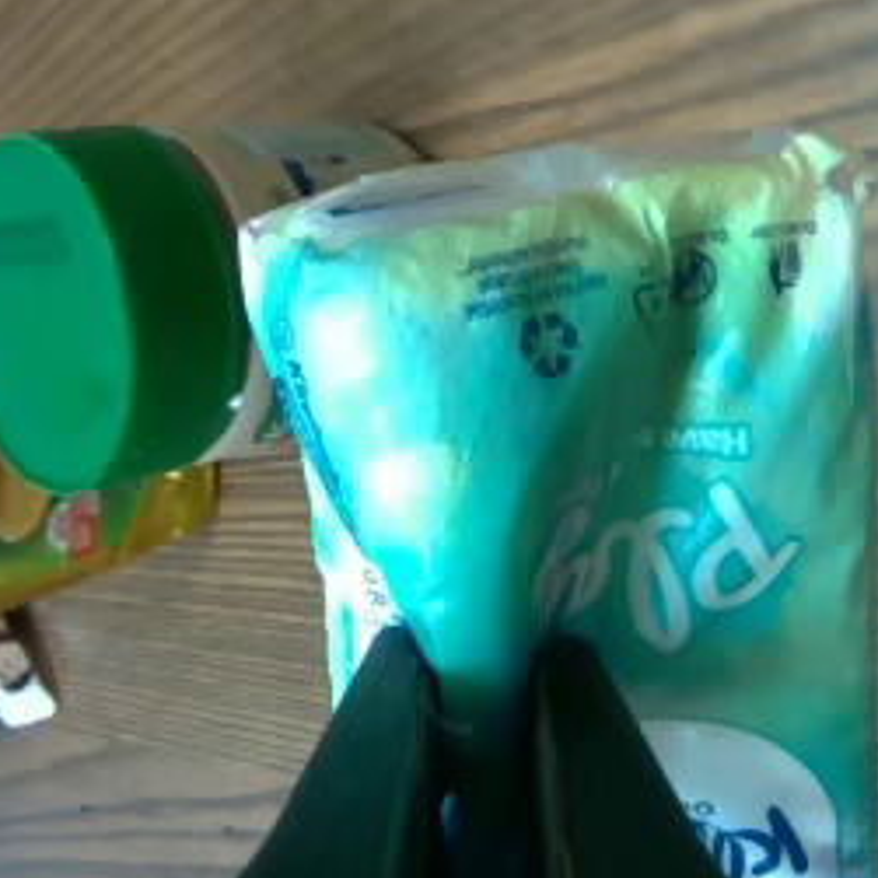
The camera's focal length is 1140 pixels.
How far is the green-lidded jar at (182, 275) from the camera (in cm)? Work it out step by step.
Real span: about 5.8 cm
Edges: (180, 133), (185, 461)
Span in the image = sqrt((185 - 180)^2 + (461 - 133)^2) = 328 px
Depth = focal length * real span / span in the image = 1140 * 5.8 / 328 = 20.2 cm
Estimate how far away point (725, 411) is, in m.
0.100
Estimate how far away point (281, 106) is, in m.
0.281
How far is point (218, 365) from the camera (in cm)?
19.6
